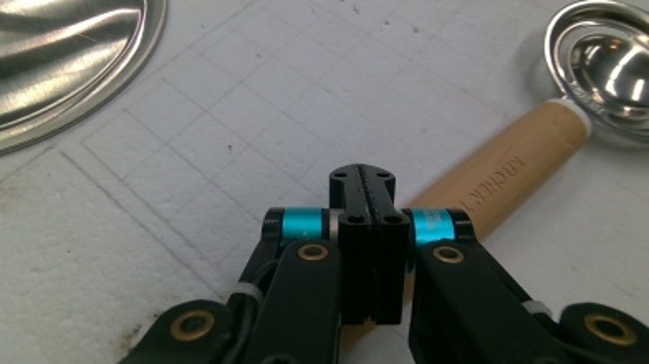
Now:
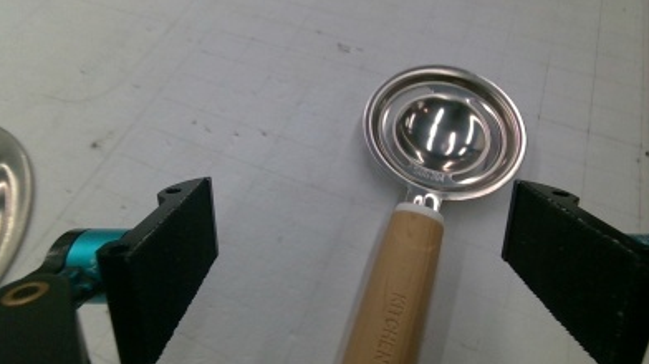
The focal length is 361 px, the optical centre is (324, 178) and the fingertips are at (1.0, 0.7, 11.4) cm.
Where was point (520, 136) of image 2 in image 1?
out of view
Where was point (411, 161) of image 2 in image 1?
[577, 85]
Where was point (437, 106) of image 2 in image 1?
[627, 48]
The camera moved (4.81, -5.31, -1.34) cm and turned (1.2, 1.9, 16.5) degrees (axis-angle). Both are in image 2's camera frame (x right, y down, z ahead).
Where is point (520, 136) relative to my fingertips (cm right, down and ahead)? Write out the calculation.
In image 1: out of view, so can't triangulate
Depth ≈ 16.5 cm
Right of the camera = (x - centre x) · depth / focal length = (520 - 324) · 16.5 / 361 = 9.0 cm
Down from the camera = (y - centre y) · depth / focal length = (136 - 178) · 16.5 / 361 = -1.9 cm
From the fingertips = (right, down, depth) - fingertips = (9.0, -1.9, 16.5) - (1.0, 0.7, 11.4) = (8.0, -2.6, 5.1) cm
Is that point where the fingertips would close? no
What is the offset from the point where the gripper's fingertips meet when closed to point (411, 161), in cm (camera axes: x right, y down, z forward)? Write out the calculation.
In image 1: (577, 85)
Lens distortion: small
Without the rotation = (577, 85) rotated by (-1.2, -1.9, -16.5) degrees = (524, 30)
Parallax in y = 30 - 161 = -131 px
Pixels from centre = 30 - 178 = -148 px
Depth = (focal length · move down - pixels from centre · move ahead) / parallax = (361 · (-5.31) - (-148) · (-1.34)) / (-131) = (-1916.91 - 198.32) / (-131) = -2115.23 / (-131) = 16.1 cm
Right of the camera = (x - centre x) · depth / focal length = (411 - 324) · 16.1 / 361 = 3.9 cm
Down from the camera = (y - centre y) · depth / focal length = (161 - 178) · 16.1 / 361 = -0.8 cm
From the fingertips = (right, down, depth) - fingertips = (3.9, -0.8, 16.1) - (1.0, 0.7, 11.4) = (2.9, -1.5, 4.7) cm
Is that point where the fingertips would close? no
